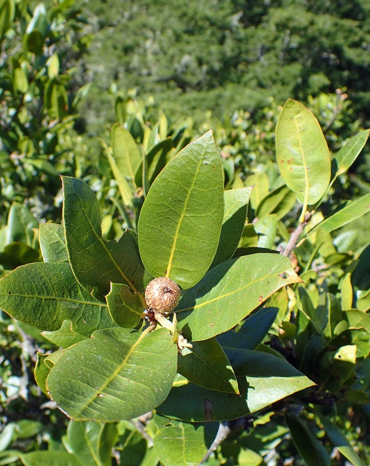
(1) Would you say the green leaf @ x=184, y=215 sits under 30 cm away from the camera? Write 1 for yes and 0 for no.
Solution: 1
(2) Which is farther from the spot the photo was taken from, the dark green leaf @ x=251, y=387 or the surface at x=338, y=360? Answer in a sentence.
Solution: Between the dark green leaf @ x=251, y=387 and the surface at x=338, y=360, the object deeper in the scene is the surface at x=338, y=360.
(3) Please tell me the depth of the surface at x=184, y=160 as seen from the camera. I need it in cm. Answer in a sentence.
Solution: The distance between the lens and the surface at x=184, y=160 is 20.2 cm.
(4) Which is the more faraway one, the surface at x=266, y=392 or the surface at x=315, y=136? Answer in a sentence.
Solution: In terms of distance to the camera, between the surface at x=266, y=392 and the surface at x=315, y=136 the larger belongs to the surface at x=315, y=136.
